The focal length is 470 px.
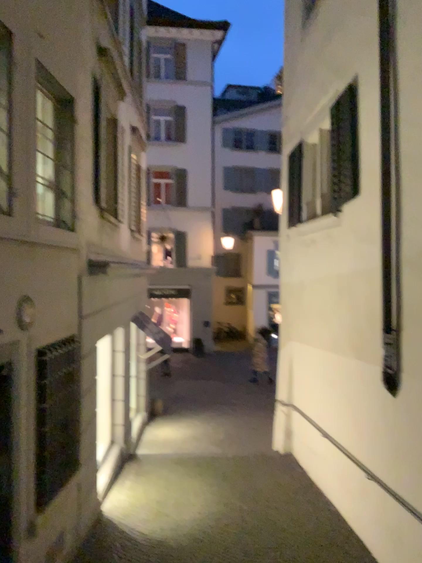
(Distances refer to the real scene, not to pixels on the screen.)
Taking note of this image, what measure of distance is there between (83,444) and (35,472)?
3.24ft

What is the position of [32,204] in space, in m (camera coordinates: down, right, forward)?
(-0.56, -1.39, 3.68)

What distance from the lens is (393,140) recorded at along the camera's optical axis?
439 cm

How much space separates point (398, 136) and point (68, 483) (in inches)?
175

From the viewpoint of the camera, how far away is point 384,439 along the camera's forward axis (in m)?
4.71

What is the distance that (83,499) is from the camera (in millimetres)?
4805

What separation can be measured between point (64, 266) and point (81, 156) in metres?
1.29

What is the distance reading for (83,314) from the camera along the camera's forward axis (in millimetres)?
4895

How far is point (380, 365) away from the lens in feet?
15.2

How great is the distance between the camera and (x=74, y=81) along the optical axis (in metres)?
4.73

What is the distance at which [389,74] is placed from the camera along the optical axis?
14.5ft

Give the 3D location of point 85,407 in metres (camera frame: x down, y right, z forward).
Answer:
(1.34, -1.27, 4.79)

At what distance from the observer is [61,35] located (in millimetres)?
4348

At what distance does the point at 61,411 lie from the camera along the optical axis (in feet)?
13.9

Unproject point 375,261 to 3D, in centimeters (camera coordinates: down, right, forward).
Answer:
(-14, 171, 484)
